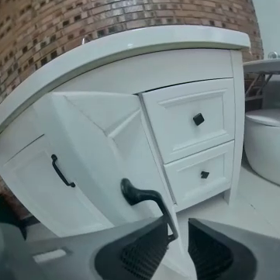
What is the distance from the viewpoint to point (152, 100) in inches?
12.33

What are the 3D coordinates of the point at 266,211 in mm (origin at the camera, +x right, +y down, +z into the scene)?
(666, 381, 317)

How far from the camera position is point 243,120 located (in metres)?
0.330

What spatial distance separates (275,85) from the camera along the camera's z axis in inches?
21.32

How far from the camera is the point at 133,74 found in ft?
0.957

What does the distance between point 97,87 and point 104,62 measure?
0.063m

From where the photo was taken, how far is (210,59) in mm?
272

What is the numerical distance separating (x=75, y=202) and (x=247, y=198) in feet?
2.945

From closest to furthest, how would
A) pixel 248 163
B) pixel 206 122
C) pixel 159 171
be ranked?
1. pixel 206 122
2. pixel 159 171
3. pixel 248 163

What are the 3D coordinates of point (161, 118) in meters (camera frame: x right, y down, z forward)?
(0.059, -0.062, 0.330)

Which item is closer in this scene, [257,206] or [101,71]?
[101,71]

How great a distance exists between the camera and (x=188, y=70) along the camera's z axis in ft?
0.941

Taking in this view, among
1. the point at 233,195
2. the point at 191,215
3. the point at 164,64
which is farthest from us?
the point at 191,215

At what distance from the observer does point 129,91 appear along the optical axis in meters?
0.305

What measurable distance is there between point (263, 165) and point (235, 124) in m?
0.509

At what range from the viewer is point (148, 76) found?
0.963 feet

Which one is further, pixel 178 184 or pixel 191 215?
pixel 191 215

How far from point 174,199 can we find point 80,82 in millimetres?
502

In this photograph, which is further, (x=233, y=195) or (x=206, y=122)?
(x=233, y=195)

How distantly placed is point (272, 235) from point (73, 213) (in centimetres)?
93.5

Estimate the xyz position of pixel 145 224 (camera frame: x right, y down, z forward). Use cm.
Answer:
(0.1, 6.5, 7.8)

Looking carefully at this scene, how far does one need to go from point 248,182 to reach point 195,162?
1.956ft

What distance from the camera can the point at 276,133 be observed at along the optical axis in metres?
0.347
